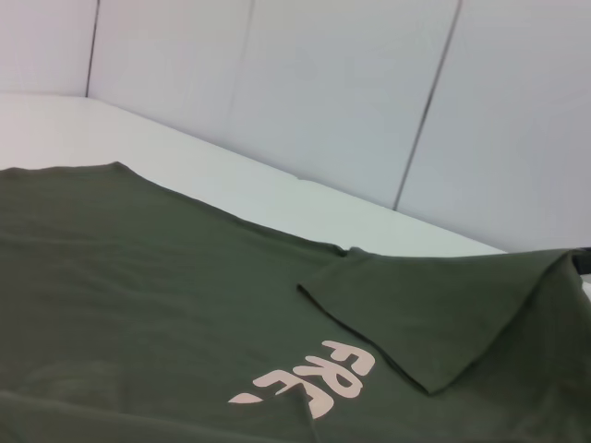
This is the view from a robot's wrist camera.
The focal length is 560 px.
**Question:** Is it more than 210 centimeters from the camera to the spot at 260,46? Answer yes or no.
**Answer:** No.

**Question:** Estimate the true distance between the spot at 356,113 and the spot at 545,214. A rough figure will do. Reply in plain English.
**Answer:** Estimated: 35 centimeters.

**Question:** When you look at this photo, can you tell me which of the two, the spot at 356,113 or the spot at 28,161, is positioned farther away from the camera that took it? Reply in plain English.
**Answer:** The spot at 356,113 lies farther out.

**Question:** camera distance: the spot at 418,405 less than the spot at 545,214? Answer yes or no.
**Answer:** Yes.

**Question:** What is the direct line distance between the spot at 260,46 and the spot at 335,248? A rough figure will do. Reply in plain English.
**Answer:** My estimate is 57 centimeters.

**Question:** Ranking the spot at 335,248 and the spot at 191,352 by distance from the camera, which comes out farther? Reply in plain English.
**Answer:** The spot at 335,248 is more distant.

**Question:** What is the direct line distance between the spot at 418,405 and the spot at 28,161? A rough figure will do. Reply in plain English.
**Answer:** Roughly 61 centimeters.

